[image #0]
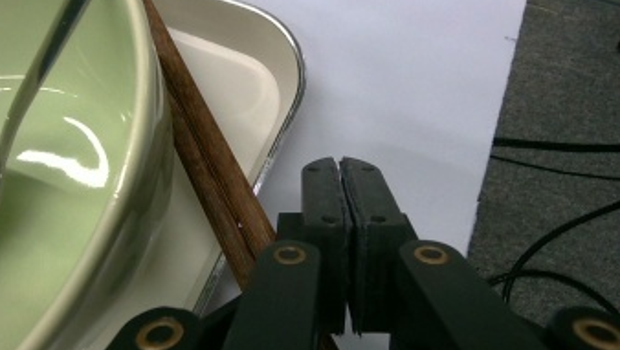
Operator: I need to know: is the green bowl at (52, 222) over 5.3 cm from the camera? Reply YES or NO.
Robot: YES
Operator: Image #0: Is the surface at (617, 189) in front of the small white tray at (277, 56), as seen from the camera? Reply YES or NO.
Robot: NO
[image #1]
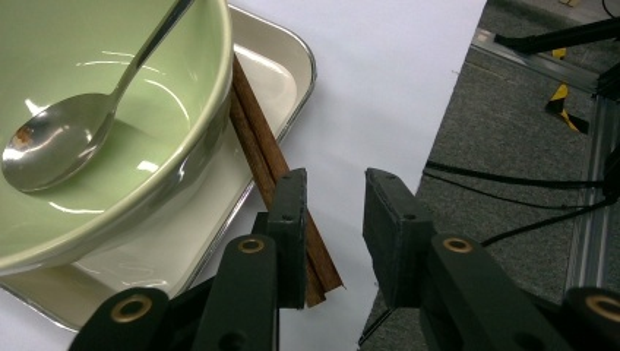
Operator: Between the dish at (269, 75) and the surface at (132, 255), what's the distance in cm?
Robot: 10.5
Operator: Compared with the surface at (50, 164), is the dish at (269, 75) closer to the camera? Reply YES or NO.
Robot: NO
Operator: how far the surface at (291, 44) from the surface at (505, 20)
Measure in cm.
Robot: 120.5
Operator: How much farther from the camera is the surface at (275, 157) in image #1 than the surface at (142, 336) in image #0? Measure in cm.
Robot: 6.0
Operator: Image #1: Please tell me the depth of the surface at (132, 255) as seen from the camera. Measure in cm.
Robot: 12.7
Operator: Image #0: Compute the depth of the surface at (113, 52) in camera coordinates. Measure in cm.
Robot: 9.4
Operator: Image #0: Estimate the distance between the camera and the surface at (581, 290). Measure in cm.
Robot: 72.1
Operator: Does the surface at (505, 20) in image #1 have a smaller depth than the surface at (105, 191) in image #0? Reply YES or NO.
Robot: NO
